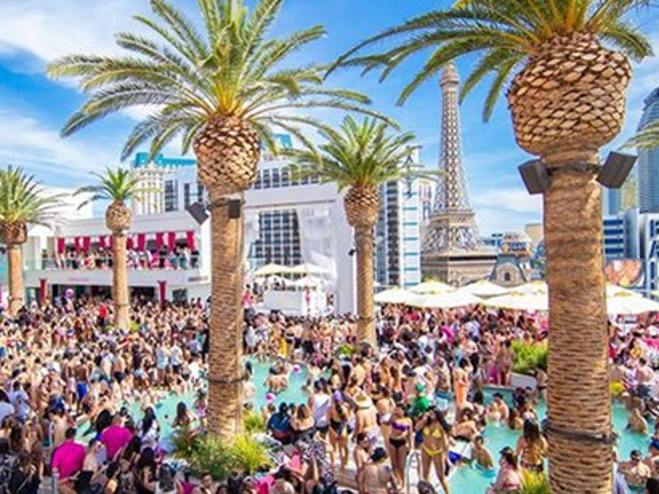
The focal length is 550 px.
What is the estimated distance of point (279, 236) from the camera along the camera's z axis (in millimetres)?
56092

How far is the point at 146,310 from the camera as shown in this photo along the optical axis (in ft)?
93.3

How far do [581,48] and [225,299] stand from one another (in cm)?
706

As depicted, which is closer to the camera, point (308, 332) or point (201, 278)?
point (308, 332)

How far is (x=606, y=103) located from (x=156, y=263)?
32.0 metres

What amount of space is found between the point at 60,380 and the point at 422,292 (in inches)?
532

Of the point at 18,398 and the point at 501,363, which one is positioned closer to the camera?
the point at 18,398

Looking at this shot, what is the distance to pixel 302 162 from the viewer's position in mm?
18535

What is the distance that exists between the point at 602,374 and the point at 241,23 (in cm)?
885

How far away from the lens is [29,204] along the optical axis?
27127mm

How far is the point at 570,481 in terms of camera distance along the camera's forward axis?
22.5ft

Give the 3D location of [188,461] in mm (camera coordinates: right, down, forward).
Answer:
(-2643, 3960, 9712)

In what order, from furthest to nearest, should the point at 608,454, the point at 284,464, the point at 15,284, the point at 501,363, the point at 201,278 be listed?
the point at 201,278 > the point at 15,284 > the point at 501,363 > the point at 284,464 > the point at 608,454

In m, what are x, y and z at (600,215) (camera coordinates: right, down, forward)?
(3.24, -0.37, 7.24)

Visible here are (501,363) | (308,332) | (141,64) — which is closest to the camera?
(141,64)

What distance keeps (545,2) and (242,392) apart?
8.11 m

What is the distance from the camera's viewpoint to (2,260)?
37187 millimetres

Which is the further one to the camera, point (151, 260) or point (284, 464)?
point (151, 260)

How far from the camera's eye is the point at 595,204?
729 centimetres

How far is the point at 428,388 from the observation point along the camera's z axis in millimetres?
13666

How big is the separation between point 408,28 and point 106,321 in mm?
22306

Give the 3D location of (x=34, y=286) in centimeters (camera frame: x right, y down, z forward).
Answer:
(-2277, 304, 3923)

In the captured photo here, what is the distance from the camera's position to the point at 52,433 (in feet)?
30.5
